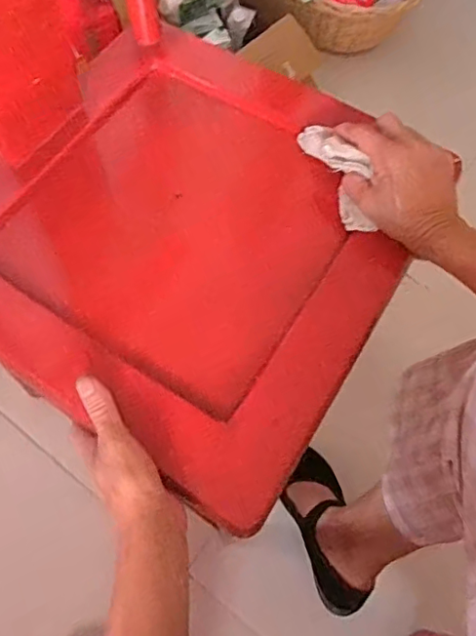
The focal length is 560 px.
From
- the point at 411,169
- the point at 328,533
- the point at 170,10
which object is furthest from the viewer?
the point at 170,10

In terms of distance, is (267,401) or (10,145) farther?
(10,145)

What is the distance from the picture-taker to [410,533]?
58.5 centimetres

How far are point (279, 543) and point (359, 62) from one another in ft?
3.05

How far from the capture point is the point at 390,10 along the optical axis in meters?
1.08

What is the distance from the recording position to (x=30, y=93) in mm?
499

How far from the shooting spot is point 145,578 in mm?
366

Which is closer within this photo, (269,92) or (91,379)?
(91,379)

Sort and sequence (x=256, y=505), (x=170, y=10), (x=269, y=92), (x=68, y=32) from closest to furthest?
(x=256, y=505) → (x=269, y=92) → (x=68, y=32) → (x=170, y=10)

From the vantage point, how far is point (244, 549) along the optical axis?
2.691 ft

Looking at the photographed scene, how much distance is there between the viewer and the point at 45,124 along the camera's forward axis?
0.54 m

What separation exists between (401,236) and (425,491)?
24.7 cm

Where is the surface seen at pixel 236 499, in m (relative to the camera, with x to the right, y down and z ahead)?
(-0.001, 0.135, 0.429)

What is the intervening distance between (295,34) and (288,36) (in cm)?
1.6

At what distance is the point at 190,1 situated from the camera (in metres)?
0.99

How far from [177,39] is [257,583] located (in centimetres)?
72.0

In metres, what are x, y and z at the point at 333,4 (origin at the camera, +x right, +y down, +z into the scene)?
(0.190, -0.629, 1.088)

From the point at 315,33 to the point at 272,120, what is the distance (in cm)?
65.4

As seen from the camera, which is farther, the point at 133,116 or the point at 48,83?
the point at 133,116

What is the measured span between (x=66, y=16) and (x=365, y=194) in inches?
23.84

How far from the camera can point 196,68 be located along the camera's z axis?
0.61 m

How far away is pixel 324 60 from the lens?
1119 millimetres

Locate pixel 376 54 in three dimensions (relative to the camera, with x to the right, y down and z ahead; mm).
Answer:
(287, -549, 1137)
